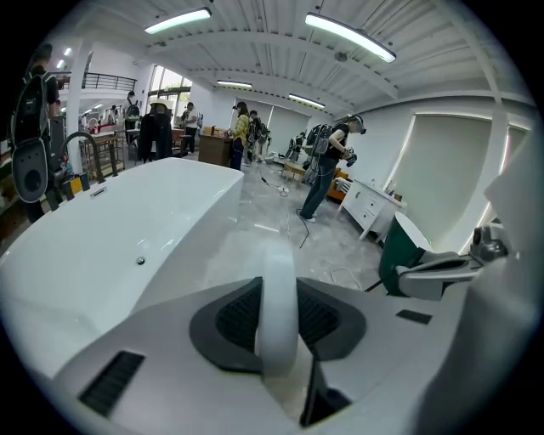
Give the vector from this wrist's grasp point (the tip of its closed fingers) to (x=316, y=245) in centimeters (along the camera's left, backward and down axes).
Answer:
(-47.2, -122.0, 27.3)

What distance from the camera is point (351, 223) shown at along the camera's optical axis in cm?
209.7

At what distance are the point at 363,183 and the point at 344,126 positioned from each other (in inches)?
41.84

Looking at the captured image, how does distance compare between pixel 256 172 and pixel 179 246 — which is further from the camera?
pixel 256 172

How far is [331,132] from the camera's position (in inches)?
49.79

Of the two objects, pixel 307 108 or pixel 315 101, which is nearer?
pixel 315 101

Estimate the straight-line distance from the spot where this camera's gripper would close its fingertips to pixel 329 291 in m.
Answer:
0.05

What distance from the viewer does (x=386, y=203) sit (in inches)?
55.83

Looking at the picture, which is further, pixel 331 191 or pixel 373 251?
pixel 331 191

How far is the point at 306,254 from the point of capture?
1.18m

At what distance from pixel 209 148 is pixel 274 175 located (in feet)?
6.22

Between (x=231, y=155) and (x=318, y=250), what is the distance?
226.8 cm

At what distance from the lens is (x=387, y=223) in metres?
1.59

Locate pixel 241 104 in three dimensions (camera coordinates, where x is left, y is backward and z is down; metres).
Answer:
(0.579, -1.945, -2.132)

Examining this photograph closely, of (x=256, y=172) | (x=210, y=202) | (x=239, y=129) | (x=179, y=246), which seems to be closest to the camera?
(x=179, y=246)

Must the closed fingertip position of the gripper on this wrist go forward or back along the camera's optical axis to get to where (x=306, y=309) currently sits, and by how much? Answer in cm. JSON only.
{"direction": "back", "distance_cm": 3.0}

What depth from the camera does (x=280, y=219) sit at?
62.84 inches

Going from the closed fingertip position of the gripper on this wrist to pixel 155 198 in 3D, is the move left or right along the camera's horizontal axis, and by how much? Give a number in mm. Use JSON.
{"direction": "left", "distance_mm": 490}

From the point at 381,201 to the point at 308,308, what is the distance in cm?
206.5

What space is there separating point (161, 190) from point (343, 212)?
2.83 metres

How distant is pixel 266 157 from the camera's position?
15.732 feet

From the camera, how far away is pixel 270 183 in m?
2.72

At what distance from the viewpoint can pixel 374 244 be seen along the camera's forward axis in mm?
1715

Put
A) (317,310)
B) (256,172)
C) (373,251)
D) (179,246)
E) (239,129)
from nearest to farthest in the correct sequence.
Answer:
1. (317,310)
2. (179,246)
3. (373,251)
4. (239,129)
5. (256,172)

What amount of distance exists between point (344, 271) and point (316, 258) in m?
0.31

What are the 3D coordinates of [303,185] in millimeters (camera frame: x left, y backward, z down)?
(-825, -3344, -818)

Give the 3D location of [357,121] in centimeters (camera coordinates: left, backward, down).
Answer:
(-103.5, -118.2, -114.8)
